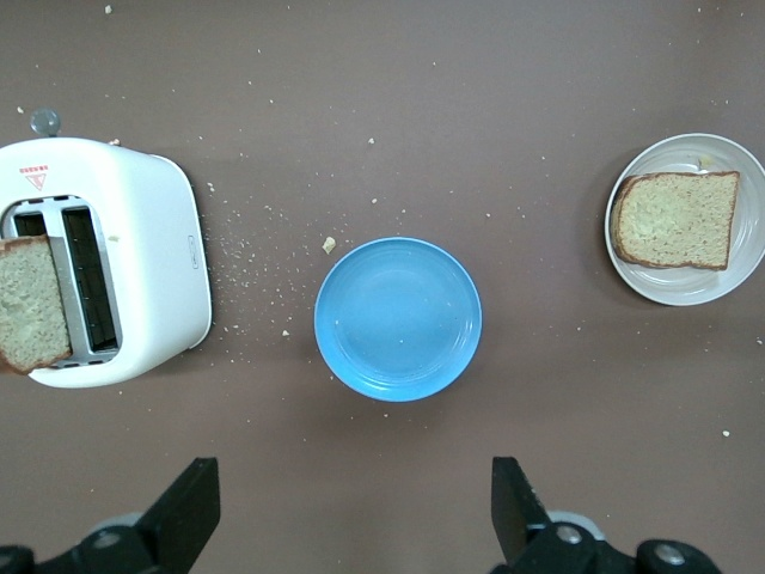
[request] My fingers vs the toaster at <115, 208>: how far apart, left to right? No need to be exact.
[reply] left by 9 in
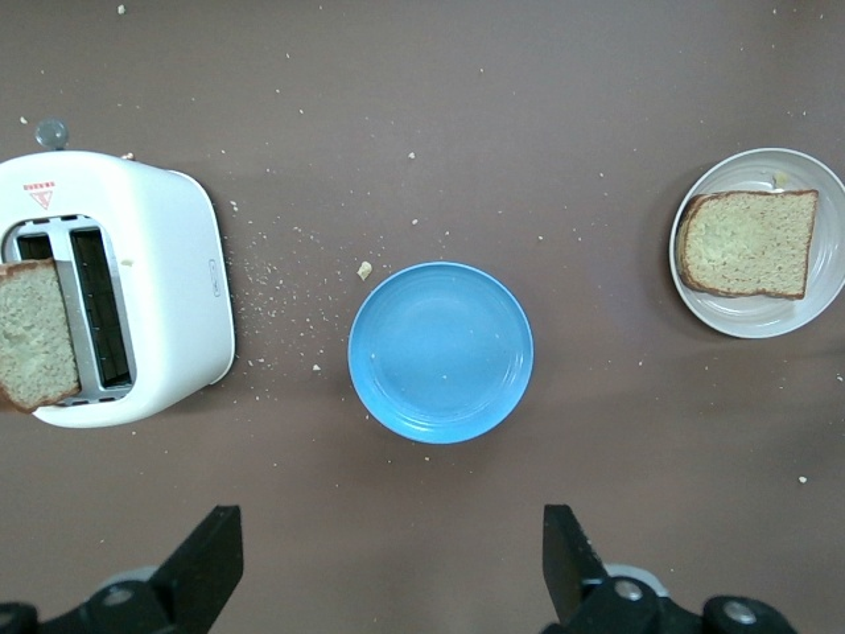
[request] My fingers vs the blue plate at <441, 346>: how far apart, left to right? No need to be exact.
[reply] right by 1 in
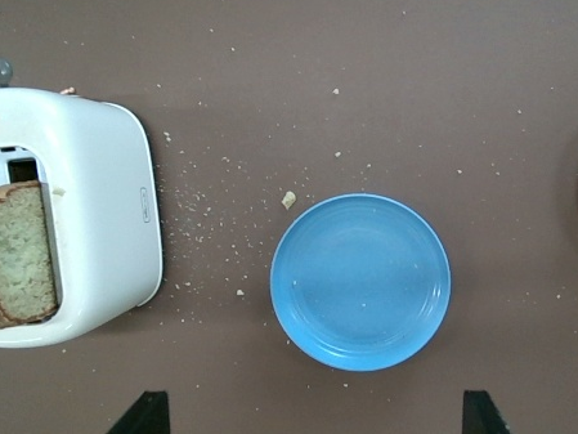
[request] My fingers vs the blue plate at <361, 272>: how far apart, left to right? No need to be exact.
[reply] right by 1 in
